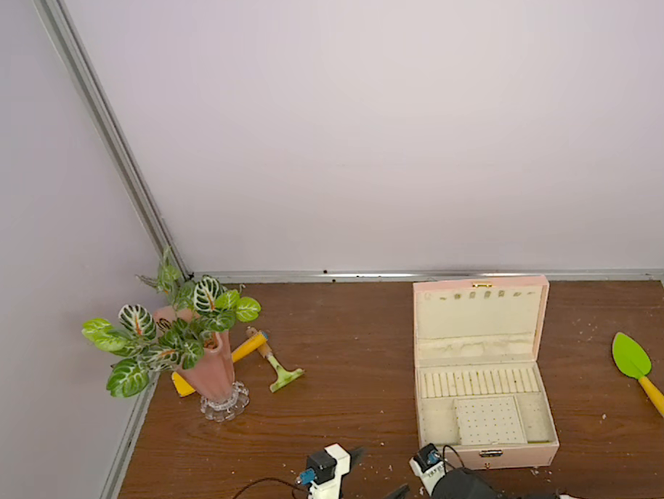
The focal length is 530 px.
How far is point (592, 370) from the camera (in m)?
1.07
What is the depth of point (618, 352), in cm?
109.0
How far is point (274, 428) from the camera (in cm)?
99.6
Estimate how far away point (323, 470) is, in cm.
64.1
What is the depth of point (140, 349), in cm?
76.6
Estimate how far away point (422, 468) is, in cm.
77.2
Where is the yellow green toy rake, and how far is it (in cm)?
(284, 377), 105.6 cm
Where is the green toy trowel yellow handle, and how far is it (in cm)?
(630, 357), 109.1 cm
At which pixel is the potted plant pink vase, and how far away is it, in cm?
(188, 334), 87.4 cm
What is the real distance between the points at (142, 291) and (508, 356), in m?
0.64
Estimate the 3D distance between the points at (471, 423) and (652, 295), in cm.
59.3
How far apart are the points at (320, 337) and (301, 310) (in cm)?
9.5
